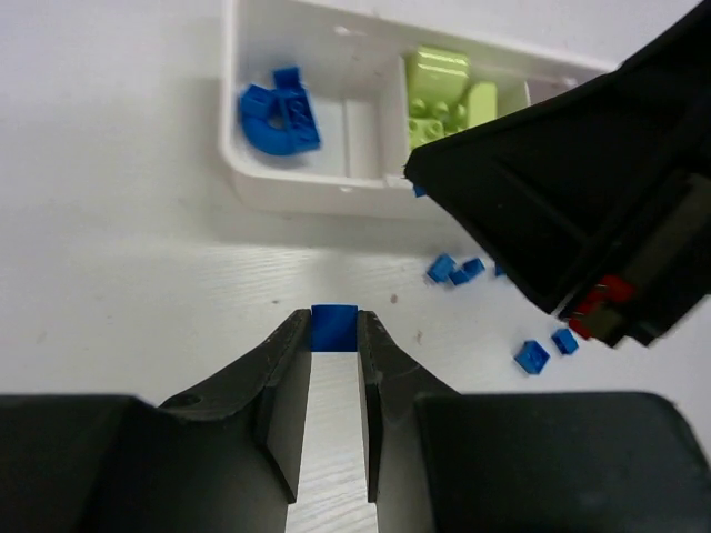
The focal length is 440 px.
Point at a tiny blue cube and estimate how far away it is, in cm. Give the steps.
Location: (531, 358)
Opposite edges: (524, 369), (540, 345)
Span in pixels = √((540 - 524)² + (369 - 345)²) = 29 px
Actual span ≈ 1.9 cm
Depth = focal length · actual span / span in pixels = 440 · 1.9 / 29 = 28.8 cm
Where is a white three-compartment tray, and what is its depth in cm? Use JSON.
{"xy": [349, 54], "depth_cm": 24.4}
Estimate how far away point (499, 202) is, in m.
0.142
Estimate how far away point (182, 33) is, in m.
0.250
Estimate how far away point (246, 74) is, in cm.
24.3
